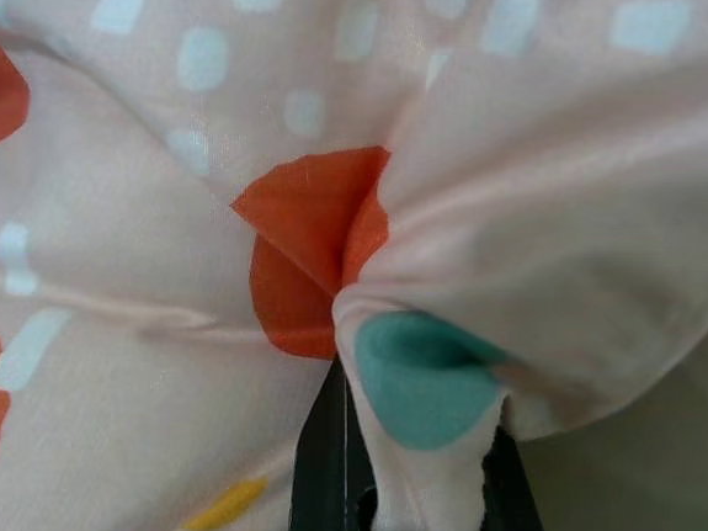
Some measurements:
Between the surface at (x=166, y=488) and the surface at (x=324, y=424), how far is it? ~32mm
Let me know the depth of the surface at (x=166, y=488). ~78mm
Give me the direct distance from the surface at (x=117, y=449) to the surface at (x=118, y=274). ~31mm
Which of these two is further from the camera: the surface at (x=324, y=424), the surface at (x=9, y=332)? The surface at (x=9, y=332)
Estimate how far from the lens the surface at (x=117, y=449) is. ~82mm
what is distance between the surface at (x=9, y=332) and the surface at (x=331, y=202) ~63mm
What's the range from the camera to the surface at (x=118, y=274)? ~93mm
